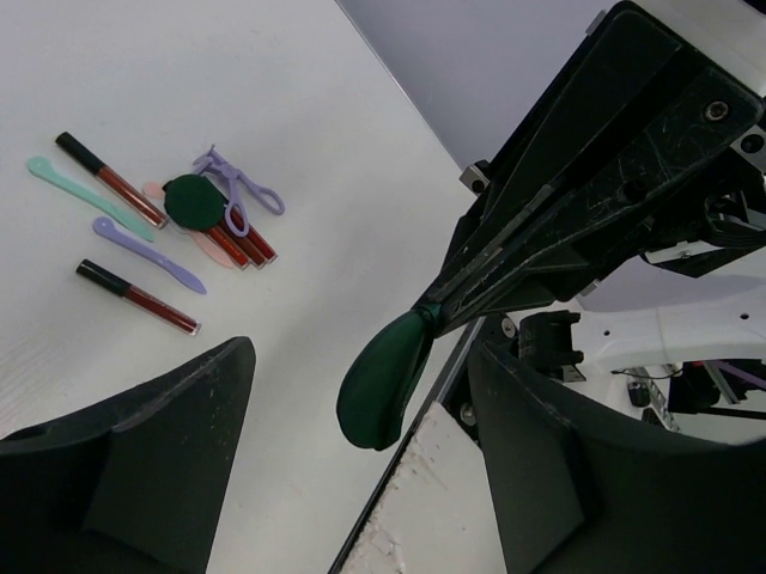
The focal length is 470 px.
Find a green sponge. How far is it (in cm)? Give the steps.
Pixel: (383, 396)
Edges: (357, 447), (404, 314)
Apparent span = sqrt((404 - 357)**2 + (447 - 314)**2) = 141 px
Actual span ~ 4.5 cm
Distance from the camera = focal length * actual span / apparent span = 470 * 4.5 / 141 = 15.0 cm
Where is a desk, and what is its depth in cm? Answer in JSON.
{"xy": [301, 108], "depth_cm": 55.8}
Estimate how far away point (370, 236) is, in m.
0.57
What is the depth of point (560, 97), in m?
0.16
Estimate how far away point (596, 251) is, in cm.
18.2
